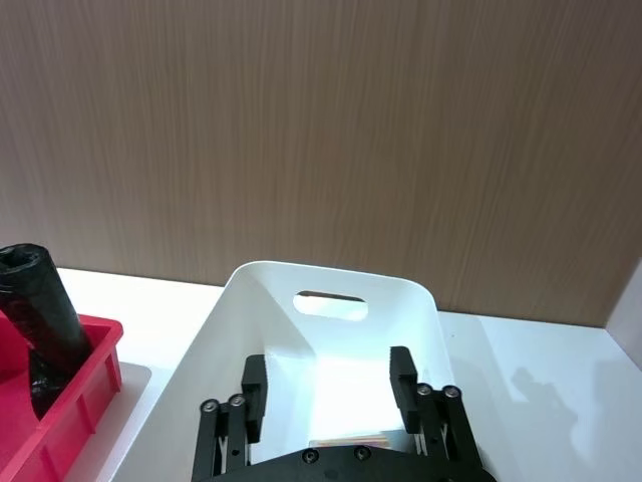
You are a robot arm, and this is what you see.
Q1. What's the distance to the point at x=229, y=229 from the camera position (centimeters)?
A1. 52.1 centimeters.

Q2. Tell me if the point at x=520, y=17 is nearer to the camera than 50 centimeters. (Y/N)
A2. Y.

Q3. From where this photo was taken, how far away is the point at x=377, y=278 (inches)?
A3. 15.7 inches.

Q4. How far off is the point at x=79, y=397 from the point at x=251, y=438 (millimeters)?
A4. 254 millimeters.

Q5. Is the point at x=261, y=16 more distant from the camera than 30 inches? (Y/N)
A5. N.

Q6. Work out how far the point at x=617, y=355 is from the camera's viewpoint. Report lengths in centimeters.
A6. 49.6 centimeters.

